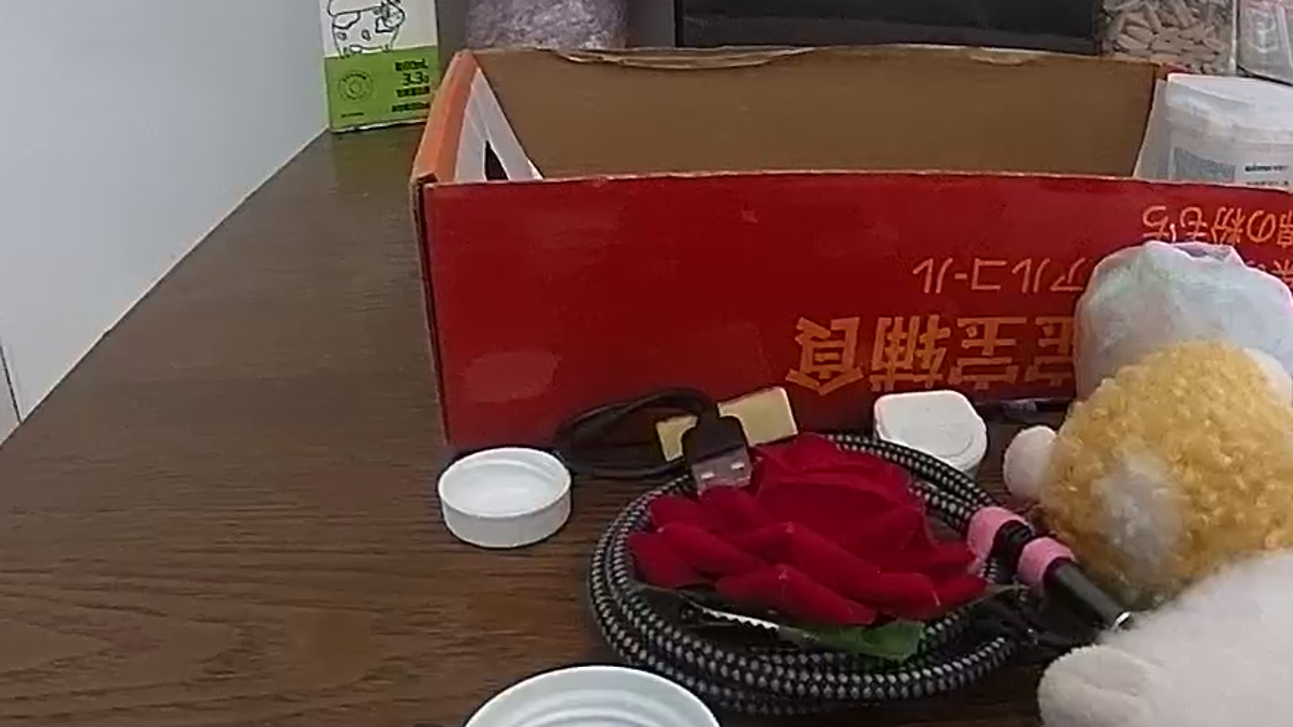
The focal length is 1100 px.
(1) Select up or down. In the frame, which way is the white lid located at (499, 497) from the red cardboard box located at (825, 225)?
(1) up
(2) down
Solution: 2
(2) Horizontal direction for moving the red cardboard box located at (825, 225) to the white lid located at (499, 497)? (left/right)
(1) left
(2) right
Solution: 1
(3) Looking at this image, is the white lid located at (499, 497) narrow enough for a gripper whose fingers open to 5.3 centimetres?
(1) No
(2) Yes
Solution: 2
